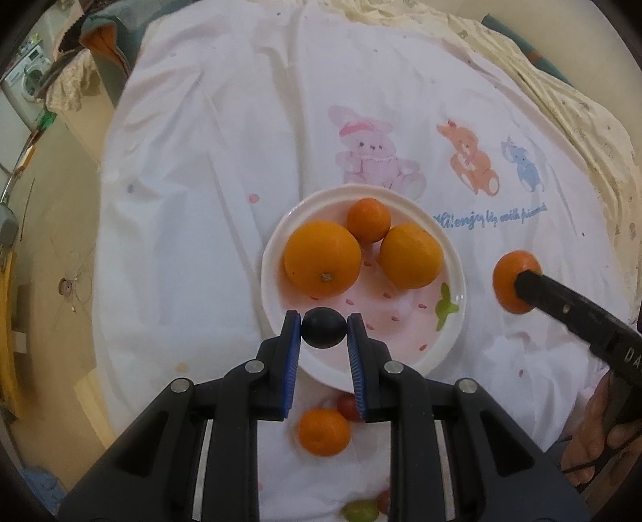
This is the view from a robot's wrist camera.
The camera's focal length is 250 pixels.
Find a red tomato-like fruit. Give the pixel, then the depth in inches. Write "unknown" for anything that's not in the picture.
(347, 406), 7.0 inches
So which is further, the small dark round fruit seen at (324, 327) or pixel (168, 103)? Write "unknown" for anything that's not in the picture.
pixel (168, 103)
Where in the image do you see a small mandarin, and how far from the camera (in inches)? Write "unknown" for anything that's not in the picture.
(368, 219), 8.6 inches
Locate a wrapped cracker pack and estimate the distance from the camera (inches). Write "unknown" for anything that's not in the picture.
unknown
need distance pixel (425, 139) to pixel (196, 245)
12.5 inches
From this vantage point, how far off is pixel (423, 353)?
8.0 inches
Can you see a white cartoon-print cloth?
yes
